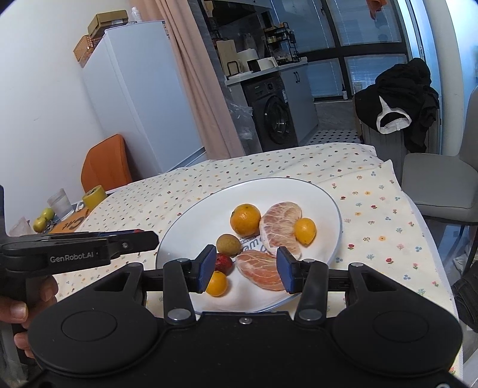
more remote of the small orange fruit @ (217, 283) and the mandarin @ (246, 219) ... the mandarin
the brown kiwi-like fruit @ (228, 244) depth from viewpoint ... 24 centimeters
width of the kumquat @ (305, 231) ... 3 centimeters
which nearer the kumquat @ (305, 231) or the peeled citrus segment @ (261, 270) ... the peeled citrus segment
